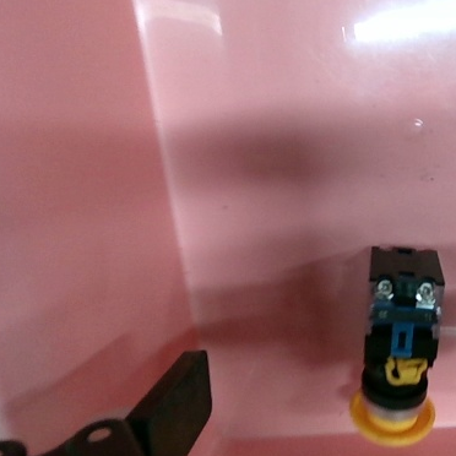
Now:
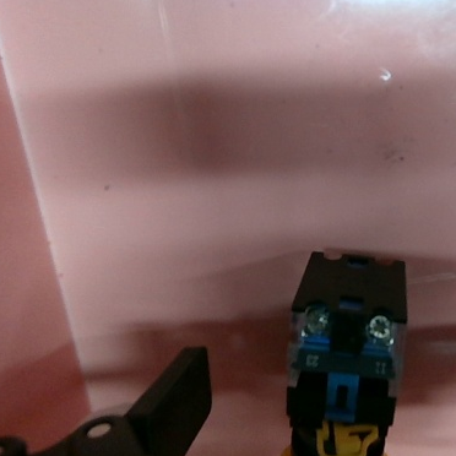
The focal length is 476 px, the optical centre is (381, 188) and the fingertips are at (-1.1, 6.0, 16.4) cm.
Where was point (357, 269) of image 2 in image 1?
[405, 256]
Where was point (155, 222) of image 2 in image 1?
[258, 230]
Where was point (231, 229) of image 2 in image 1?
[313, 233]
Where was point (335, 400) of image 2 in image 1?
[397, 342]
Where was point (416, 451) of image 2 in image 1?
[448, 395]
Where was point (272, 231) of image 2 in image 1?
[343, 233]
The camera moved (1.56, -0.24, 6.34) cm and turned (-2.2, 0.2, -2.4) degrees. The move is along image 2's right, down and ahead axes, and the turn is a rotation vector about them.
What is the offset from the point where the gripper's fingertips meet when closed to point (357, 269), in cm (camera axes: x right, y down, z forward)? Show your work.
In image 1: (405, 256)
Lens distortion: small
Corrected for the turn = (405, 256) rotated by (2.2, -0.2, 2.4) degrees = (401, 238)
Parallax in x = 401 - 357 = 44 px
Pixels from centre = 401 - 381 = 20 px
Depth = (focal length * move right - pixels from centre * move ahead) / parallax = (476 * 1.56 - 20 * 6.34) / 44 = (742.56 - 126.8) / 44 = 615.76 / 44 = 14.0 cm
Right of the camera = (x - centre x) * depth / focal length = (357 - 381) * 14.0 / 476 = -0.7 cm
Down from the camera = (y - centre y) * depth / focal length = (269 - 188) * 14.0 / 476 = 2.4 cm
Offset = (right, down, depth) - fingertips = (-0.7, 2.4, 14.0) - (-1.1, 6.0, 16.4) = (0.4, -3.6, -2.4) cm
If I closed now, would that point be between the fingertips? no
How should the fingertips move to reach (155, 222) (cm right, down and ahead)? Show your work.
In image 1: (258, 230)
Lens distortion: small
Corrected for the turn = (258, 230) rotated by (2.2, -0.2, 2.4) degrees = (255, 206)
Parallax in x = 255 - 155 = 100 px
Pixels from centre = 255 - 381 = -126 px
Depth = (focal length * move right - pixels from centre * move ahead) / parallax = (476 * 1.56 - (-126) * 6.34) / 100 = (742.56 - (-798.84)) / 100 = 1541.4 / 100 = 15.4 cm
Right of the camera = (x - centre x) * depth / focal length = (155 - 381) * 15.4 / 476 = -7.3 cm
Down from the camera = (y - centre y) * depth / focal length = (222 - 188) * 15.4 / 476 = 1.1 cm
Offset = (right, down, depth) - fingertips = (-7.3, 1.1, 15.4) - (-1.1, 6.0, 16.4) = (-6.2, -4.9, -1.0) cm
If I closed now, would that point be between the fingertips? no
